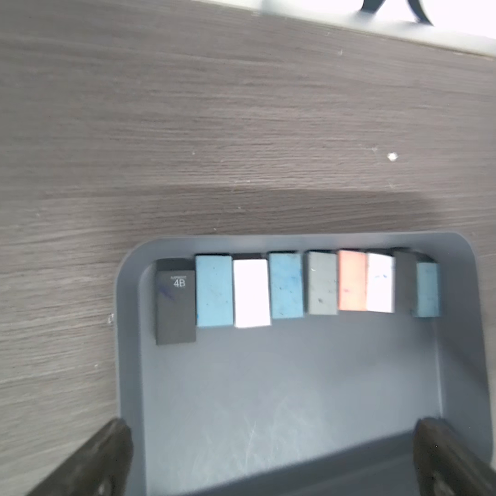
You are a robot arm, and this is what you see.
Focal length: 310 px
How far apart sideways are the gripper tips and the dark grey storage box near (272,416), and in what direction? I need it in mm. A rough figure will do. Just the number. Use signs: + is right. 5
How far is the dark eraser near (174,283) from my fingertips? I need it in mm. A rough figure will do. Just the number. 128
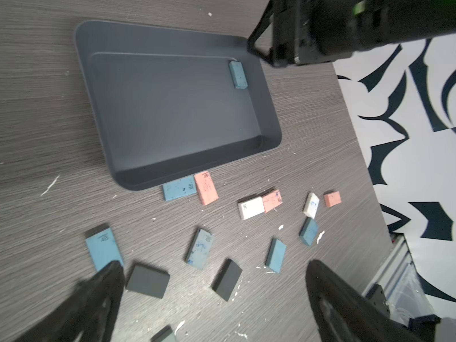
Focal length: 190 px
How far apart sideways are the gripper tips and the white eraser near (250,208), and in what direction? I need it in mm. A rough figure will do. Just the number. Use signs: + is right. 65
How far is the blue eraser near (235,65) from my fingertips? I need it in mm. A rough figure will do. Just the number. 335
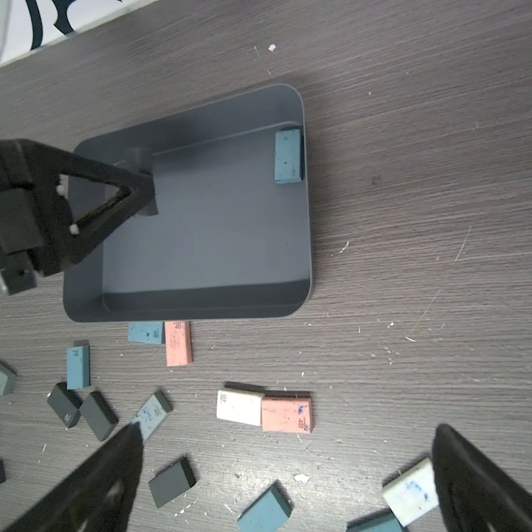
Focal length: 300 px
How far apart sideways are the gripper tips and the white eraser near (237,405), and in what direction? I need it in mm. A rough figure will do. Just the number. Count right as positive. -54
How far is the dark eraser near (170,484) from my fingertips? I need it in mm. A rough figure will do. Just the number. 270
